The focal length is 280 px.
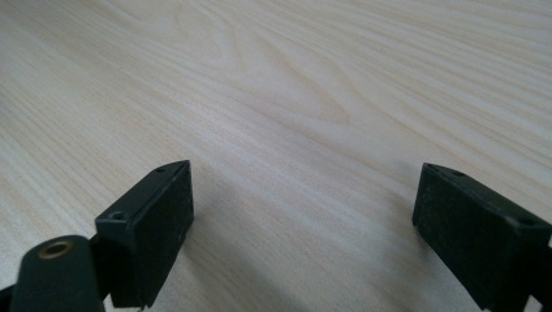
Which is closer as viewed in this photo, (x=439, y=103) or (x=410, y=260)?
(x=410, y=260)

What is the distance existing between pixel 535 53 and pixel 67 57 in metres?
0.238

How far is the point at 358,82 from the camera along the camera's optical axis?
133mm

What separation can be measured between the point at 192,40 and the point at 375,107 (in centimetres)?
9.9

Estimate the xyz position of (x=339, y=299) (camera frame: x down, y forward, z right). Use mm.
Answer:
(46, 90, 21)

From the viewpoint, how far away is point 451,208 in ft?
0.250

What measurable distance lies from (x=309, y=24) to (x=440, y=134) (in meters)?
0.088

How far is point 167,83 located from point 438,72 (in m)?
0.131

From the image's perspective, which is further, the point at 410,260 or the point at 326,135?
the point at 326,135

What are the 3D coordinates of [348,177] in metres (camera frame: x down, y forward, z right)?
(0.008, 0.110, 0.029)

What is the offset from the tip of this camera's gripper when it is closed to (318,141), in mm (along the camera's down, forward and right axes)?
(-15, 5, 9)

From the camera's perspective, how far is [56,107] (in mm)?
127

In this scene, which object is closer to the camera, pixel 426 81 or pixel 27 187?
pixel 27 187

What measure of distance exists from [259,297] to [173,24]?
0.470 ft

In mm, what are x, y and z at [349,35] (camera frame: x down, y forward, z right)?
(-64, 149, 40)

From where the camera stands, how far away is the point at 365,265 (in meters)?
0.095

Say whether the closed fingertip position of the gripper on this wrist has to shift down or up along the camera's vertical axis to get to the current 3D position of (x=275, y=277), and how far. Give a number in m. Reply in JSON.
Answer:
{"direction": "down", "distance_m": 0.032}

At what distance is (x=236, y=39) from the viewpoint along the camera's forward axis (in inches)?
5.81

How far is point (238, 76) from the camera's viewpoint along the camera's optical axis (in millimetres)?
135

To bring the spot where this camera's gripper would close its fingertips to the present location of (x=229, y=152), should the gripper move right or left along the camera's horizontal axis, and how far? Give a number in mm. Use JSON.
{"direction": "left", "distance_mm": 27}

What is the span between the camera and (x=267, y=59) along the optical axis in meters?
0.141

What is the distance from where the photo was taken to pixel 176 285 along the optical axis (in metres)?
0.092

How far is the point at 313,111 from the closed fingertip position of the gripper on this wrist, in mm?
32

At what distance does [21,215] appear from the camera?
0.104 meters
